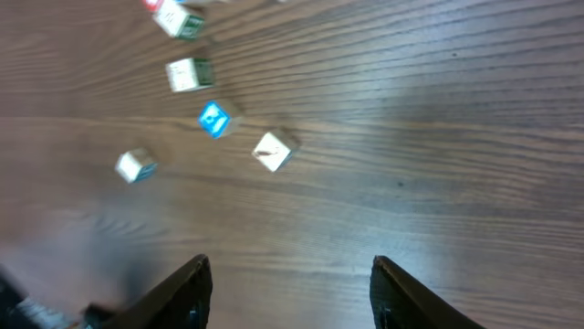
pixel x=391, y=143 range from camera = 279 millimetres
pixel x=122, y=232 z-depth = 474 millimetres
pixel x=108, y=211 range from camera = 473 millimetres
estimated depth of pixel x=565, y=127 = 226 millimetres
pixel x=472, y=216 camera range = 269 millimetres
